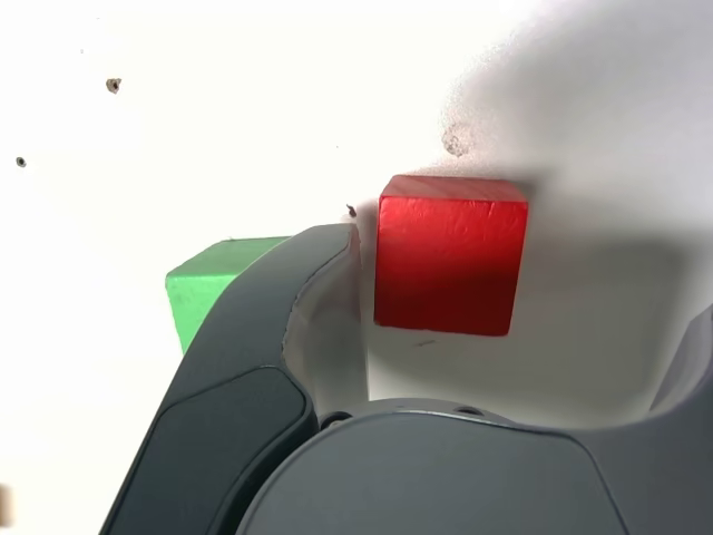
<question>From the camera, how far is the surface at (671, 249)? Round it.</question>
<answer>About 6 in.</answer>
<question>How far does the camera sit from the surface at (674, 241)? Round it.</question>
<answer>About 6 in.</answer>
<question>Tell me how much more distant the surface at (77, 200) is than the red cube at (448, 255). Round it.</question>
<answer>About 2 in.</answer>
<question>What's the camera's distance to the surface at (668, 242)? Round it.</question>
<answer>About 6 in.</answer>
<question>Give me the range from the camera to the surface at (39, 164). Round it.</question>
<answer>About 7 in.</answer>
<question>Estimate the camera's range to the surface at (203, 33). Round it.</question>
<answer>About 6 in.</answer>
